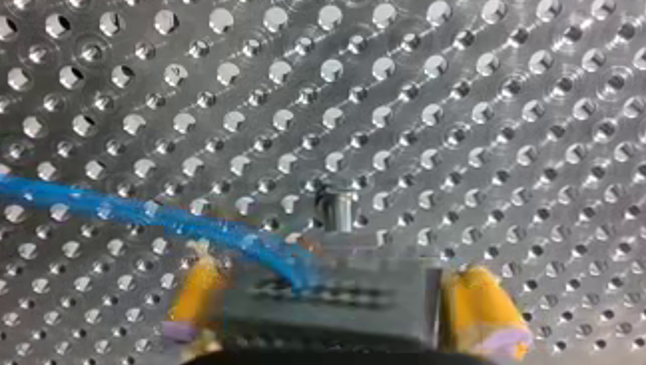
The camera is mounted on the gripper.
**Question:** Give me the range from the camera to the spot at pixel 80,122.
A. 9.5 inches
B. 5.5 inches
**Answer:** A

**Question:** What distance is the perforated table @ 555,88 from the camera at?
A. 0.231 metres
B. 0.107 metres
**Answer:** A

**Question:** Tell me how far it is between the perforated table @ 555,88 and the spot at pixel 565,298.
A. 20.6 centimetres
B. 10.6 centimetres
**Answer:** B

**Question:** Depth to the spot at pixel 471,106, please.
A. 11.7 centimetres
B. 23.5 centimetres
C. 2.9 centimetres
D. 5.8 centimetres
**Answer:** B

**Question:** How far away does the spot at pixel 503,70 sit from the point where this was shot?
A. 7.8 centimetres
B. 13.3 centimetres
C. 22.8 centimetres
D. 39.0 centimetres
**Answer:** C

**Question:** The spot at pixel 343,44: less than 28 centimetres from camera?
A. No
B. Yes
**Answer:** B

